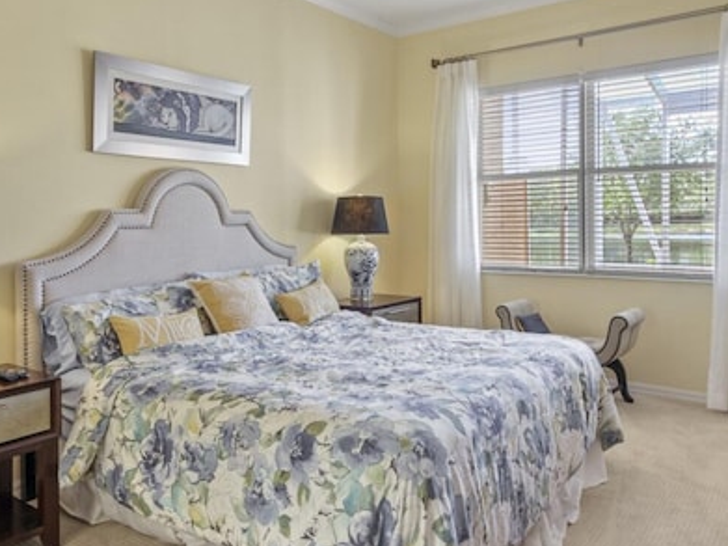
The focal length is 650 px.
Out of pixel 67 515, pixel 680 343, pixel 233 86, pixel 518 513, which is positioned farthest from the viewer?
pixel 680 343

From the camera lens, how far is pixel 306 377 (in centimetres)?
247

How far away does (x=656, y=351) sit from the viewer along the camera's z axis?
15.7 feet

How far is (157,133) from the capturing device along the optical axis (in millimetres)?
3524

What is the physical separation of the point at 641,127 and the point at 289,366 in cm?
341

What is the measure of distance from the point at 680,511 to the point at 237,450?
200cm

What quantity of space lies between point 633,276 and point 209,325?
3117 mm

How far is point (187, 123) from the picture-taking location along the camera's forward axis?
3.69 m

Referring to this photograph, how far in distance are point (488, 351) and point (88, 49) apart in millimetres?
2459

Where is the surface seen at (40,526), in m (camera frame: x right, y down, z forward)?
(-1.24, 0.97, 2.41)

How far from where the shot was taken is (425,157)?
5.59 metres

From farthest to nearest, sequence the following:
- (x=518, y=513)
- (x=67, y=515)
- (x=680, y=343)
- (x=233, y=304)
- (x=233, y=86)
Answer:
1. (x=680, y=343)
2. (x=233, y=86)
3. (x=233, y=304)
4. (x=67, y=515)
5. (x=518, y=513)

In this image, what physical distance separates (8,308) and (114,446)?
37.6 inches

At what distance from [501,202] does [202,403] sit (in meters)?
3.72

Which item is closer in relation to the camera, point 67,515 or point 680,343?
point 67,515

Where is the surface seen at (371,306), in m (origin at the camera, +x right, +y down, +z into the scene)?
(0.04, 0.23, 4.52)

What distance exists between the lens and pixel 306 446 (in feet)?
6.37

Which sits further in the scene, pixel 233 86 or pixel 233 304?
pixel 233 86

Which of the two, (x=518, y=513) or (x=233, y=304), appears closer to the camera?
(x=518, y=513)

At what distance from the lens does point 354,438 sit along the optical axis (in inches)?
74.1

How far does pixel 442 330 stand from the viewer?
11.5ft

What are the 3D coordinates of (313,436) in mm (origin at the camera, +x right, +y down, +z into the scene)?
(-154, 492, 1946)

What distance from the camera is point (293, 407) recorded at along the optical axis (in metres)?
2.09
